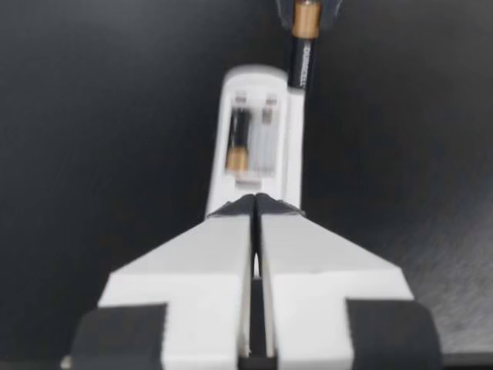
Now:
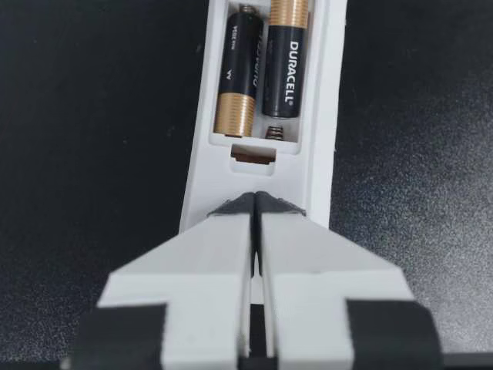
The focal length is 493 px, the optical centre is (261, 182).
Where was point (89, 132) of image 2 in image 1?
[146, 180]
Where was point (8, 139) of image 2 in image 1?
[94, 186]
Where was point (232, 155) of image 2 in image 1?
[237, 182]
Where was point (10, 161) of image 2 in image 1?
[95, 200]
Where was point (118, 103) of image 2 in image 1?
[164, 163]
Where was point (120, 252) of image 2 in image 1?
hidden
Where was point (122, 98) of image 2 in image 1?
[166, 160]
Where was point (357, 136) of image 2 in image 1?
[315, 177]
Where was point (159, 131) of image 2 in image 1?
[190, 178]
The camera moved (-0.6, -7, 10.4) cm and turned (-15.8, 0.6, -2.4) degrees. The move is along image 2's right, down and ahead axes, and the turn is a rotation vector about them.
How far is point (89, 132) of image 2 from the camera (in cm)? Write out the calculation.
Same point in image 1: (146, 180)
Lens distortion: small
With the camera's turn undone = (146, 180) rotated by (15.8, -0.6, 2.4) degrees = (139, 35)
Disparity in y = 35 − 132 = -97 px
Pixels from centre = 35 − 182 = -147 px
Depth = (focal length × move down − pixels from centre × move ahead) / disparity = (493 × (-7) − (-147) × 10.4) / (-97) = (-3451 − (-1528.8)) / (-97) = -1922.2 / (-97) = 19.8 cm
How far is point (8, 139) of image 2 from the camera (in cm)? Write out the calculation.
Same point in image 1: (94, 186)
Lens distortion: small
With the camera's turn undone = (94, 186) rotated by (15.8, -0.6, 2.4) degrees = (84, 39)
Disparity in y = 39 − 139 = -100 px
Pixels from centre = 39 − 182 = -143 px
Depth = (focal length × move down − pixels from centre × move ahead) / disparity = (493 × (-7) − (-143) × 10.4) / (-100) = (-3451 − (-1487.2)) / (-100) = -1963.8 / (-100) = 19.6 cm
